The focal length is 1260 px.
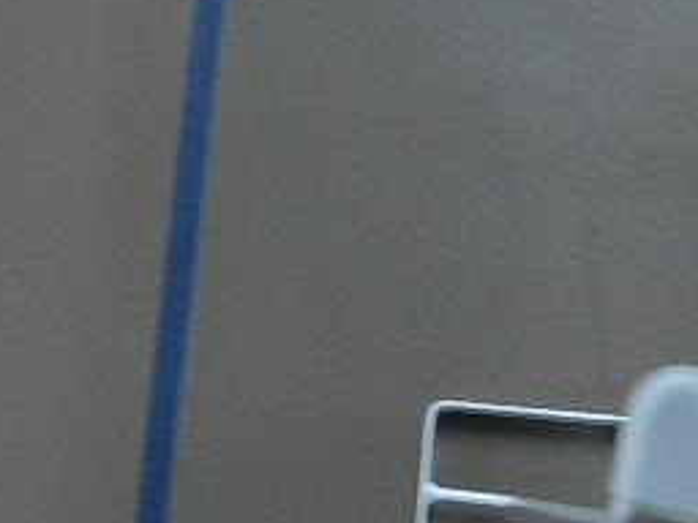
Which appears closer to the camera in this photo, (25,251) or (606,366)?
(606,366)

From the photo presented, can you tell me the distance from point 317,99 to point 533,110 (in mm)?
67

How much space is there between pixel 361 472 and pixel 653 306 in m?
0.10

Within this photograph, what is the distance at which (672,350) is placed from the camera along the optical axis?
1.220 feet

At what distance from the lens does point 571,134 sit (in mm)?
390

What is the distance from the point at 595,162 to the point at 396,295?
7.2 cm

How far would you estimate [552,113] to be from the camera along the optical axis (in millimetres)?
392

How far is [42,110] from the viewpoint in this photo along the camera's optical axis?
0.41 meters

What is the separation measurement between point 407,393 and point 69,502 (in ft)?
0.36

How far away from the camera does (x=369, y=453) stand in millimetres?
375

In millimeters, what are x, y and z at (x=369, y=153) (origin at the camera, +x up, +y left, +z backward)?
(33, -6, -396)

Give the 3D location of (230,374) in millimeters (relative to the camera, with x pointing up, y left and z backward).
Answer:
(-35, 37, -386)

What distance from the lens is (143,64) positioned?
411 mm

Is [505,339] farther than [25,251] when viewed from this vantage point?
No

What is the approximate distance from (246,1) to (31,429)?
0.15 metres

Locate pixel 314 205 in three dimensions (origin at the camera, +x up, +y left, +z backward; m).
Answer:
(0.017, 0.011, -0.394)

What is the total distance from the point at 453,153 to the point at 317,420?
0.09 m

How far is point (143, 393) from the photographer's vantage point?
1.271ft

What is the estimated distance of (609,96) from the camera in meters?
0.39

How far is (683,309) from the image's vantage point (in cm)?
37.4
